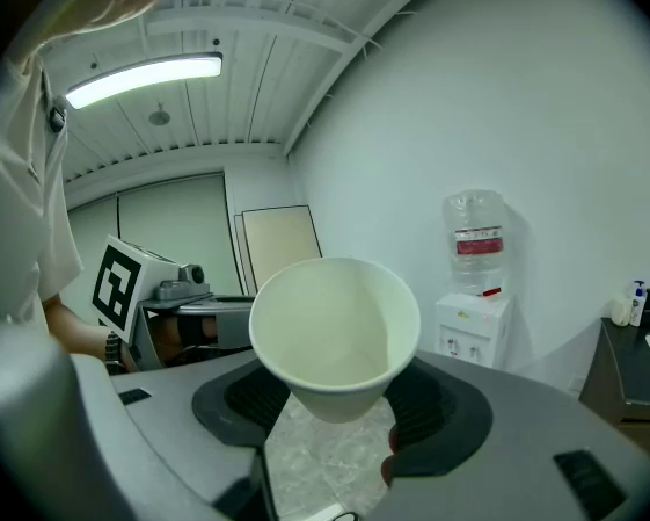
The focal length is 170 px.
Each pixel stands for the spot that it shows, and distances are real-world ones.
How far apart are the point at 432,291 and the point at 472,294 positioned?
0.409m

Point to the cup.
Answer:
(335,333)

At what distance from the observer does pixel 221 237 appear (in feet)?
7.605

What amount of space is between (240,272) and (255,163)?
5.363ft

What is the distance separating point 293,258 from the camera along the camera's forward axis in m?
2.203

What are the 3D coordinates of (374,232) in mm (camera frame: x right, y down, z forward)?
(402, -226, 1371)

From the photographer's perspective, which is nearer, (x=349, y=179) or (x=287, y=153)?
(x=349, y=179)

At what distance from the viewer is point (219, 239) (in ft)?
7.557

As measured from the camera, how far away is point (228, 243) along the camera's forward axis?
2352 mm

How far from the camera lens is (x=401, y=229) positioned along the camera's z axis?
1134mm

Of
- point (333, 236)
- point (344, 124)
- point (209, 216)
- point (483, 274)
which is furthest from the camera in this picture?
point (209, 216)

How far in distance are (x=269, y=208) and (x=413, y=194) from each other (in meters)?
1.744

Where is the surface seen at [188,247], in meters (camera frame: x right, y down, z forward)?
(-1.914, -0.173, 2.127)

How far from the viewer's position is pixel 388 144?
1.045 metres

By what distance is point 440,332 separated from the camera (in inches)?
27.34

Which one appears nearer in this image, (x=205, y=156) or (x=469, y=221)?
(x=469, y=221)

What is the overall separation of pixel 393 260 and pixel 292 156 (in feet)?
7.592

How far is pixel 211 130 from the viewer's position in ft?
5.731
